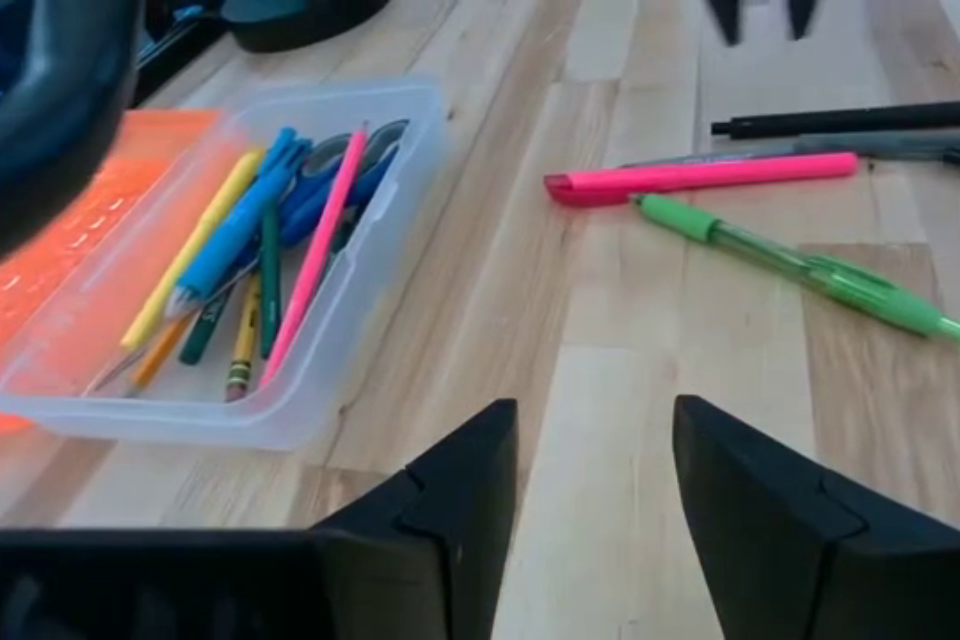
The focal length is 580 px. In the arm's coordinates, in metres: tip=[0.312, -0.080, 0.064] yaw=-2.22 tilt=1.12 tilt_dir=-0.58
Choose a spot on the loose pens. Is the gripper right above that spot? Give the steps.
Loose pens: at (683, 217)
Where the gripper would land: (621, 573)
Gap right in the image: about 0.040 m
Gap up in the image: about 0.139 m
Image right, in the arm's axes = (cos(yaw), sin(yaw)) = (cos(-2.22), sin(-2.22)) = (-0.605, -0.797)
Image up, in the arm's axes = (-sin(yaw), cos(yaw)) = (0.797, -0.605)
Move = gap right * image right + gap up * image up = 0.040 * (-0.605, -0.797) + 0.139 * (0.797, -0.605) = (0.087, -0.116) m
New position = tip + move = (0.312, -0.080) + (0.087, -0.116) = (0.399, -0.196) m
Distance to move = sqrt(0.087^2 + (-0.116)^2) = 0.145 m
Lined up (within 0.02 m)? 0.145 >= 0.02, so no
